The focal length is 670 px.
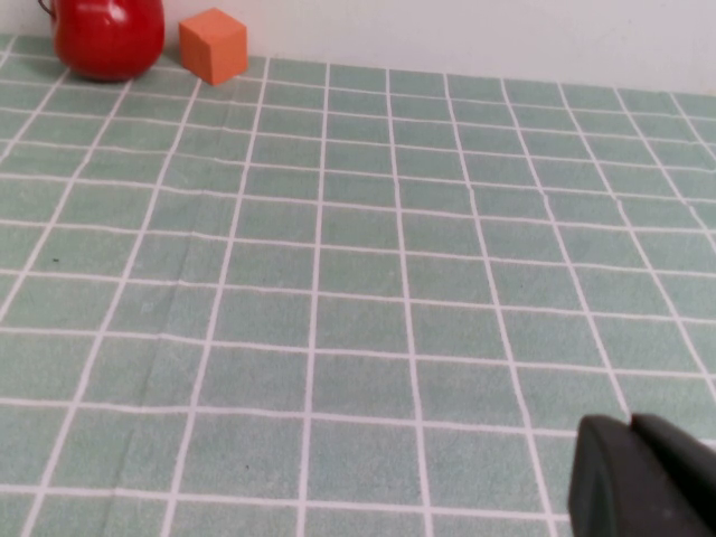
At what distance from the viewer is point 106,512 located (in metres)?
0.24

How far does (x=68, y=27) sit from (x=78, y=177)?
0.403 feet

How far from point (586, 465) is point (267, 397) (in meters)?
0.19

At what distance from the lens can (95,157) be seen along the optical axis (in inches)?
16.05

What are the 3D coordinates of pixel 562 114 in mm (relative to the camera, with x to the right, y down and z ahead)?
(156, -119, 500)

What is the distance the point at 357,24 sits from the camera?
1.677 ft

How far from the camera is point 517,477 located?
0.27 meters

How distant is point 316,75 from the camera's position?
0.52 meters

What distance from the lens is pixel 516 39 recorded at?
0.52 metres

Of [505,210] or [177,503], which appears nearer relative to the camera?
[177,503]

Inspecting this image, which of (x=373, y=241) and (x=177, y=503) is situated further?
(x=373, y=241)

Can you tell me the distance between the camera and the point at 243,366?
0.968 ft

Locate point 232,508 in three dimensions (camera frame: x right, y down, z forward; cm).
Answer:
(-4.2, 8.4, 24.6)

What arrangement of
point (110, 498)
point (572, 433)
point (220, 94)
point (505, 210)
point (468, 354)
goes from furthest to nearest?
point (220, 94)
point (505, 210)
point (468, 354)
point (572, 433)
point (110, 498)

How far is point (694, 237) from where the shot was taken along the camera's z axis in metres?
0.40

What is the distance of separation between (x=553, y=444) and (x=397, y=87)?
0.32 meters

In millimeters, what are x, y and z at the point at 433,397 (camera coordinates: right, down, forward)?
(37, 53, 293)

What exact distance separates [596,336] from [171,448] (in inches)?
8.11

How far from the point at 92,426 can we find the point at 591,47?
446 mm

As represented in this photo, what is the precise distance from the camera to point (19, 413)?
26.6 centimetres

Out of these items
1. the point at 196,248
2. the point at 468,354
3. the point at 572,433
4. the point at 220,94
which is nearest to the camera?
the point at 572,433

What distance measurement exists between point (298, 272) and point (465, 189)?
13.1cm

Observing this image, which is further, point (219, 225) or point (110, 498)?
point (219, 225)
